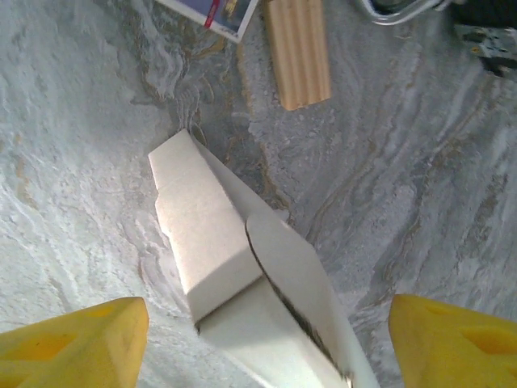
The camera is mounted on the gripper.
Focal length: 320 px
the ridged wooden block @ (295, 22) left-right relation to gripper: Right
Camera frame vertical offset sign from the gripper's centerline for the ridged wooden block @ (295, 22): Up
